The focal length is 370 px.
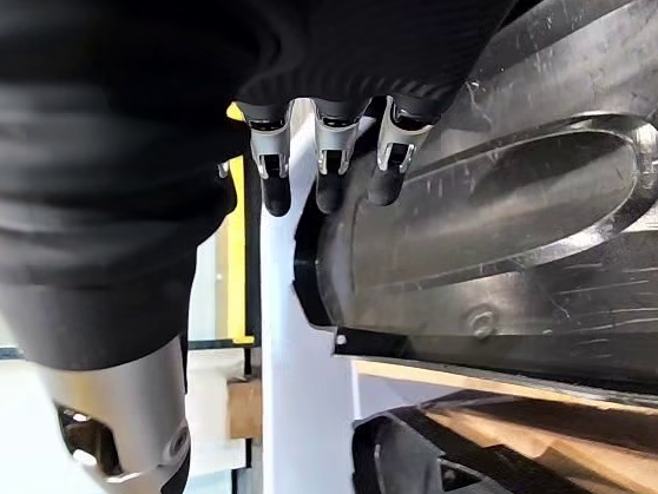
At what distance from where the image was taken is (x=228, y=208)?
0.071 metres

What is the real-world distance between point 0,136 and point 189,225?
26mm

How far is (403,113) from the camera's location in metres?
0.125

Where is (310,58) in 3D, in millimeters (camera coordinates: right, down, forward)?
(-4, -36, 73)

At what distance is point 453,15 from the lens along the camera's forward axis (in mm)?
70

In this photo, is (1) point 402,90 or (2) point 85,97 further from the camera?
(1) point 402,90

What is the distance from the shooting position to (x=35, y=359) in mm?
61

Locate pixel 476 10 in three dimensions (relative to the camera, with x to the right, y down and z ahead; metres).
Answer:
(0.026, -0.042, 0.070)

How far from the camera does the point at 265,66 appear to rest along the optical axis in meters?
0.064

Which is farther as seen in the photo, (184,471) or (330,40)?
(184,471)

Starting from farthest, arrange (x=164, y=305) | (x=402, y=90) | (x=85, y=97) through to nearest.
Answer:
1. (x=402, y=90)
2. (x=164, y=305)
3. (x=85, y=97)

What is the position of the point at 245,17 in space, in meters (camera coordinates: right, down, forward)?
(-0.012, -0.032, 0.053)

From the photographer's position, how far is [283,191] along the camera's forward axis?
18.7 centimetres

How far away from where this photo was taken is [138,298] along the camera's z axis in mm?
62

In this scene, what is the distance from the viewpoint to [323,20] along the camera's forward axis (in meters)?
0.064

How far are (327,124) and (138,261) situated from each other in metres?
0.111

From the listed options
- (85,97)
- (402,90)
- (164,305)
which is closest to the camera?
(85,97)

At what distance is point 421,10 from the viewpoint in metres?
0.067

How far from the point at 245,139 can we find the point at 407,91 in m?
0.042

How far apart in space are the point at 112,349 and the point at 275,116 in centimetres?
10.1

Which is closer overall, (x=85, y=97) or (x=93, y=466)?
(x=85, y=97)

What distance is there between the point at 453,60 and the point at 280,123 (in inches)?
3.14
